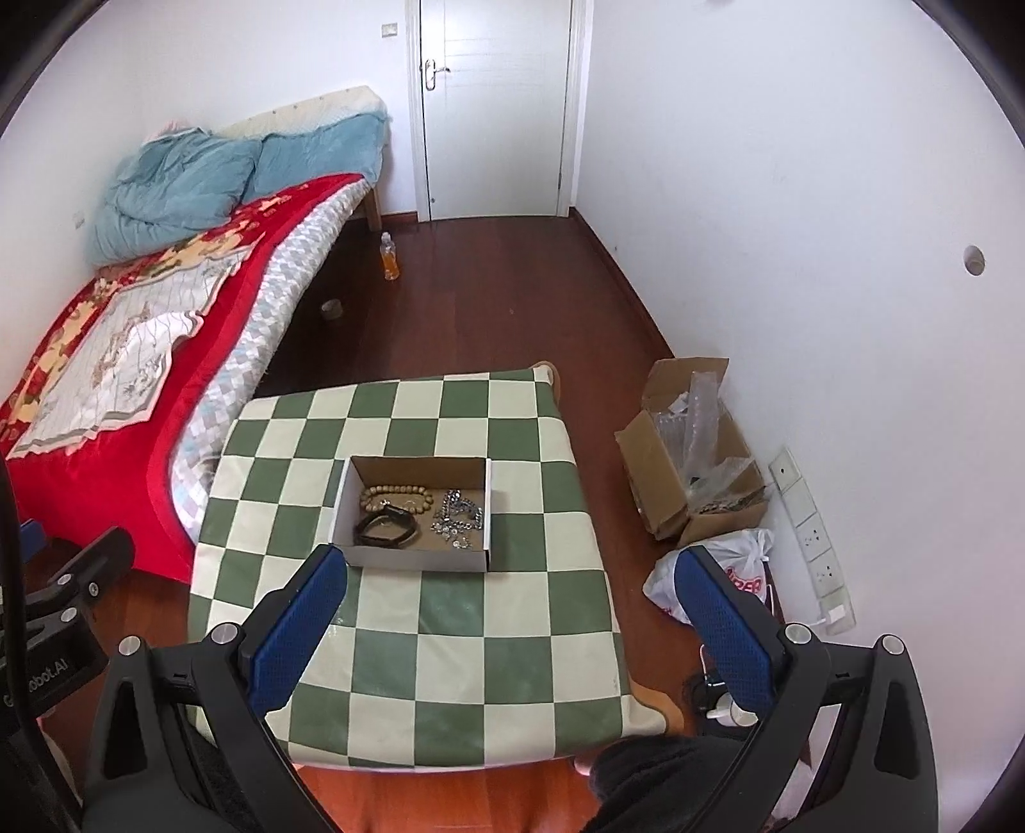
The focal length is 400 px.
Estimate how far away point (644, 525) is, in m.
0.993
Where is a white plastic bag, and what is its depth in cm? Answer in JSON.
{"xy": [742, 553], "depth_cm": 71.4}
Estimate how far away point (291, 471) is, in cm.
54.0
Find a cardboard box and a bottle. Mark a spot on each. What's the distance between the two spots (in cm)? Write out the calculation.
Cardboard box: pixel (428, 550), depth ≈ 40.7 cm
Bottle: pixel (389, 258), depth ≈ 164.0 cm
Gap in the image plane ≈ 105.1 cm
Depth gap = 164.0 - 40.7 = 123.3 cm
Total distance = sqrt(gap in the image plane^2 + depth gap^2) = sqrt(105.1^2 + 123.3^2) = 162.0 cm
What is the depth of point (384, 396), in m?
0.638
